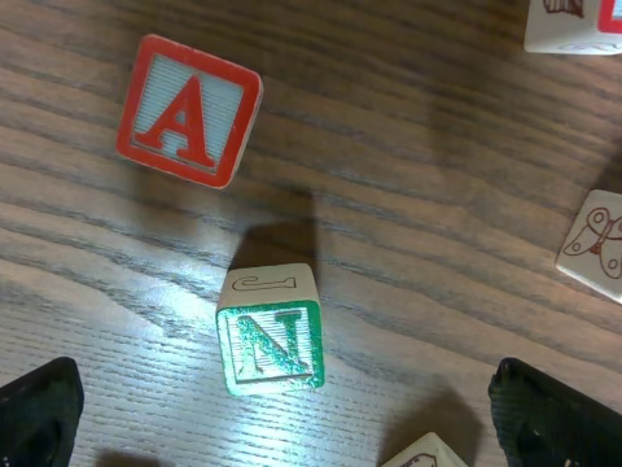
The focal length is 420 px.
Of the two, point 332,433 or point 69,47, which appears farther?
point 332,433

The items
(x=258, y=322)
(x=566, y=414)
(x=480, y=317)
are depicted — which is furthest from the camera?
(x=480, y=317)

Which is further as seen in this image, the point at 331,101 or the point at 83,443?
the point at 83,443

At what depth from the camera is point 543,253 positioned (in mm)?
153

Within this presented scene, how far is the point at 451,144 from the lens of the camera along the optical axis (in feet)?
0.46

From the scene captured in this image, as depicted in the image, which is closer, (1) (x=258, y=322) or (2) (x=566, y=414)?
(2) (x=566, y=414)

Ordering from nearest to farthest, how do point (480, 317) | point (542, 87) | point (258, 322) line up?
point (258, 322) < point (542, 87) < point (480, 317)

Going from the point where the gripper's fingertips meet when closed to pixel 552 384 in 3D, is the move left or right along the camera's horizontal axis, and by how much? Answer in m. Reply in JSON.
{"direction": "right", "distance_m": 0.052}

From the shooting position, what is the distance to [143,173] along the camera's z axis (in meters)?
0.13

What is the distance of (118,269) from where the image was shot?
0.14 m

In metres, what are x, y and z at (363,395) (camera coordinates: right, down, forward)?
(0.020, 0.062, 0.162)

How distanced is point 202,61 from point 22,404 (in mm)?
80

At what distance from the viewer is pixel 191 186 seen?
135 mm

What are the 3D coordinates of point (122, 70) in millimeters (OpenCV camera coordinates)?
(-57, -49, 123)

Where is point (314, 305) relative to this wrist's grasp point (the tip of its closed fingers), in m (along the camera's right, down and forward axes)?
(0.008, -0.014, 0.022)

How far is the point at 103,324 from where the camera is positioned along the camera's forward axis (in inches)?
5.70

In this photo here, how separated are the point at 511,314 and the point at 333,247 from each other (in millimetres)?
71

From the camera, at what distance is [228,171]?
0.10 m

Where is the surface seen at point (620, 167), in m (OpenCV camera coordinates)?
(0.103, -0.022, 0.147)

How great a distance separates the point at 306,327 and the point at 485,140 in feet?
0.27

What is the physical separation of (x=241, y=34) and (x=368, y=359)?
0.12 metres

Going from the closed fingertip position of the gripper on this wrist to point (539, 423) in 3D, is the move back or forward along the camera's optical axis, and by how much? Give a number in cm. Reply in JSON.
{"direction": "back", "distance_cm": 1.8}

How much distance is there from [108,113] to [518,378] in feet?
0.43

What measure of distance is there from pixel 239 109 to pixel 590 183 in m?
0.12

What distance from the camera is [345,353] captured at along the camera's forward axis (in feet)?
0.51

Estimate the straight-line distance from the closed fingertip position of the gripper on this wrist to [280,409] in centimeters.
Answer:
7.4

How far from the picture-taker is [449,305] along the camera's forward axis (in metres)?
0.15
